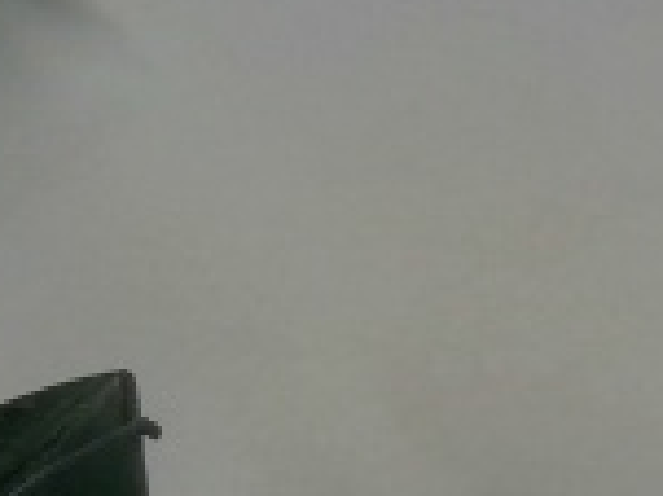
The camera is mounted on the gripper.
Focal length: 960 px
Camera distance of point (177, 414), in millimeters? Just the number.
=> 235
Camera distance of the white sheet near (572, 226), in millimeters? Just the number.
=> 264
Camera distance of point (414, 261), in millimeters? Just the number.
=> 262
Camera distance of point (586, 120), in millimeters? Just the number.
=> 298
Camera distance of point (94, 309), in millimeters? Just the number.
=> 264
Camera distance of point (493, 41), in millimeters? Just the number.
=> 336
